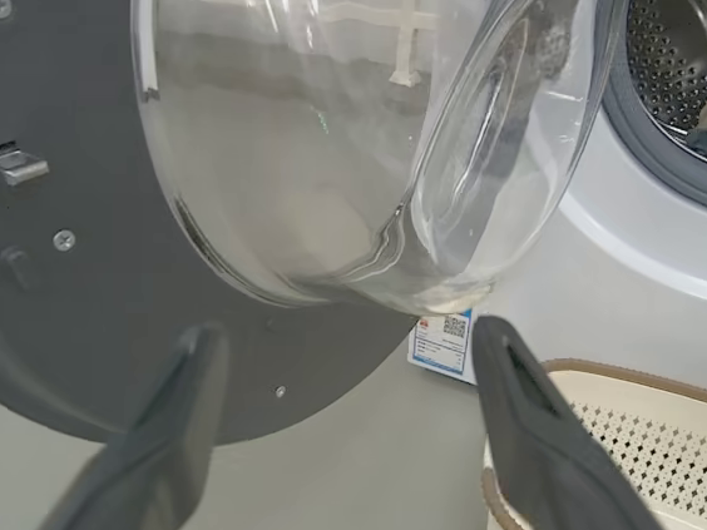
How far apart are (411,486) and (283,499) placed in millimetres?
129

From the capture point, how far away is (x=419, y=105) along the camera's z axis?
0.741 ft

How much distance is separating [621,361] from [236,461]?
40.6 centimetres

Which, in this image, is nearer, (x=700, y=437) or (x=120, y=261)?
(x=120, y=261)

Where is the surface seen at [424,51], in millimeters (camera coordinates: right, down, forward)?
(26, -79, 223)

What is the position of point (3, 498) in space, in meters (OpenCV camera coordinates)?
(-0.344, 0.229, 0.610)

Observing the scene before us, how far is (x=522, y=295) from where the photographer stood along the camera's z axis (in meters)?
0.624

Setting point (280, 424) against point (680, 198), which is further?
point (680, 198)

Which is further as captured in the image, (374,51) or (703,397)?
(703,397)

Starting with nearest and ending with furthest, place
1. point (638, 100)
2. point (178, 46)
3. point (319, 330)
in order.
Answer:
point (178, 46) < point (319, 330) < point (638, 100)

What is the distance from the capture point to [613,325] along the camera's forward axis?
595 millimetres

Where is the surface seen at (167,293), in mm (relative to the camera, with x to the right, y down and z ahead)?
(-75, 12, 248)

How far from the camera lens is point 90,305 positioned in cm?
22.0

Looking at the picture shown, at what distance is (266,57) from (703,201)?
44.9 centimetres

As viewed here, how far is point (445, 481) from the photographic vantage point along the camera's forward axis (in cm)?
63.9

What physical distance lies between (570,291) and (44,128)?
0.520 m

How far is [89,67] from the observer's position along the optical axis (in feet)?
0.612

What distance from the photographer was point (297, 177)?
23.4 cm

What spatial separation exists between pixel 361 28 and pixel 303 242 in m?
0.087

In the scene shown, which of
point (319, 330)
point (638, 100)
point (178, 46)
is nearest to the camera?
point (178, 46)

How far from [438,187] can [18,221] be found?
147 millimetres

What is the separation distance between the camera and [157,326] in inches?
9.85

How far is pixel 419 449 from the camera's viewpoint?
26.37 inches
